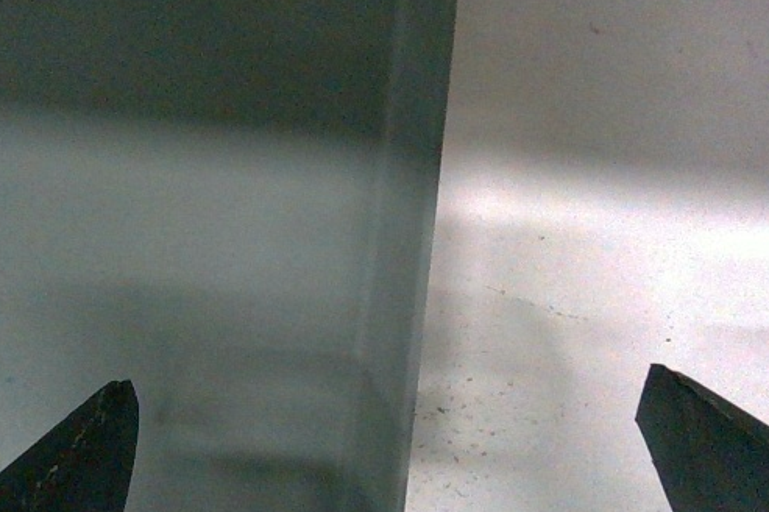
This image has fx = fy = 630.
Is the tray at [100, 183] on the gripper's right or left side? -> left
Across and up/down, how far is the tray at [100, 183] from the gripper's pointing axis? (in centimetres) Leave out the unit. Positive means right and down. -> (-5.2, -2.4)
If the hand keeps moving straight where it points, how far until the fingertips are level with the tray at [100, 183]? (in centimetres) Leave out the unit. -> 3.0
